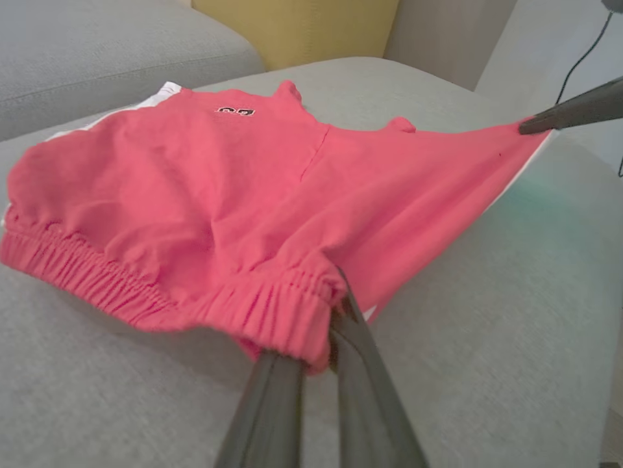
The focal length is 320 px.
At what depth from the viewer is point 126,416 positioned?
0.415 ft

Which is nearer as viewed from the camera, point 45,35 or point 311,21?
point 45,35

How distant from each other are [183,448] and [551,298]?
25.5 centimetres

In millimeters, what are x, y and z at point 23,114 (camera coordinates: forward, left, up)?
(389, 358, 149)

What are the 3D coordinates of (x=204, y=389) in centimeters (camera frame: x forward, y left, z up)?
(13.9, 4.8, -7.0)

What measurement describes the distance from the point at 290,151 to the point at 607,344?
0.28 m

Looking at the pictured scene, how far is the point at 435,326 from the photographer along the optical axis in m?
0.18

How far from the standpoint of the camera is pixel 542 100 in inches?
33.47

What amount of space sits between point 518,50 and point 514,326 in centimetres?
94.6

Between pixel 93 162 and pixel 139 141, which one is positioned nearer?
pixel 93 162

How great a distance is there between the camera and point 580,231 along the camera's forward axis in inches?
11.46

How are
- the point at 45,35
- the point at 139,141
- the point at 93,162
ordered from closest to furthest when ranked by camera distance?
1. the point at 93,162
2. the point at 139,141
3. the point at 45,35

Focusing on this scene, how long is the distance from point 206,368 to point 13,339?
0.292 feet

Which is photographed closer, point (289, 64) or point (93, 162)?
point (93, 162)

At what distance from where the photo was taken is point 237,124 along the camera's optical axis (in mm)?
262

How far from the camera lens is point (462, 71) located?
0.79 metres

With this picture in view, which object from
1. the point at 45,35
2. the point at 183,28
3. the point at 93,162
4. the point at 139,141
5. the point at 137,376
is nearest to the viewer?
the point at 137,376

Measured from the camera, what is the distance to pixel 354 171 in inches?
8.69

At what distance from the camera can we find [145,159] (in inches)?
8.28

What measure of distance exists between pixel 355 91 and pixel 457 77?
0.53m

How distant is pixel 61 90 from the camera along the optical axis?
0.41 metres

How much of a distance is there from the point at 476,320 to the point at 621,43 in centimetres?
93.0

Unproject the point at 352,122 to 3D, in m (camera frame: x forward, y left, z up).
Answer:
(0.336, -0.043, 0.117)
